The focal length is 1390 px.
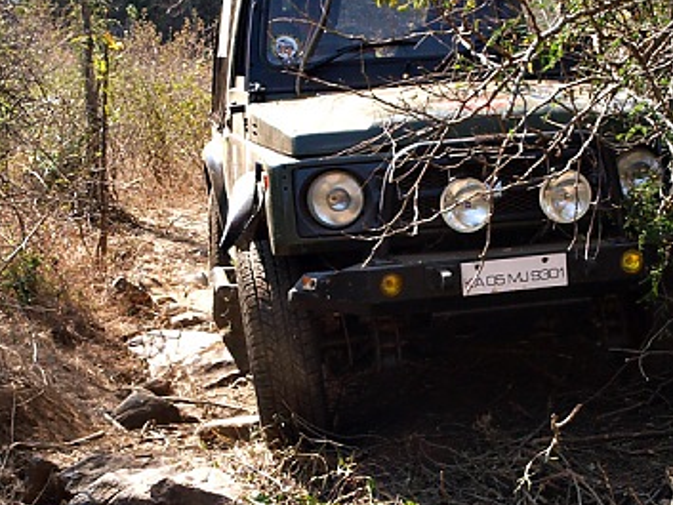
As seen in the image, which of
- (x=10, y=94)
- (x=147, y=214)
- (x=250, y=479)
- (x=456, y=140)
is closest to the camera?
(x=456, y=140)

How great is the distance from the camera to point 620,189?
462cm

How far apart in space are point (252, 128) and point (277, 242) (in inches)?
31.0

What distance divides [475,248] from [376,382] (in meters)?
1.20

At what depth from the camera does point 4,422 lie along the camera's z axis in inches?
218

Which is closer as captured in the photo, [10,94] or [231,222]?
[231,222]

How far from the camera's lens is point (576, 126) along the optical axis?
14.0 feet

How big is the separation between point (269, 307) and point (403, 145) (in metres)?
0.82

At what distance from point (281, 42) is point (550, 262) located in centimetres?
169

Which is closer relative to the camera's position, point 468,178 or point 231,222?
point 468,178

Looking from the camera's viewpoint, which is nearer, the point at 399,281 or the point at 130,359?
the point at 399,281

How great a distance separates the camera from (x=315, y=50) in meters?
5.55

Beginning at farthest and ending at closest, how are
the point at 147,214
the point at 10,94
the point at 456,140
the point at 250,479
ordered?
the point at 147,214
the point at 10,94
the point at 250,479
the point at 456,140

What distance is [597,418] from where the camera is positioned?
4885 mm

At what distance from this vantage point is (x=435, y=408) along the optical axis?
210 inches

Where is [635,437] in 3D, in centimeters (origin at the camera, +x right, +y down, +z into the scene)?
(102, 63, 469)

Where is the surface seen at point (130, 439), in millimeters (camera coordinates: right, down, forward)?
(-851, 774, 5770)

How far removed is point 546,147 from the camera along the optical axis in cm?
435

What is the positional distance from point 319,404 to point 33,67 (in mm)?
3054

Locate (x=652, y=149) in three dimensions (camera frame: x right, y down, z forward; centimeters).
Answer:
(105, -34, 462)

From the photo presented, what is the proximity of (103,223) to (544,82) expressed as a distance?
4.17m

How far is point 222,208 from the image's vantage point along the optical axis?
680 cm

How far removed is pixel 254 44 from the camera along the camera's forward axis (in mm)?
5700
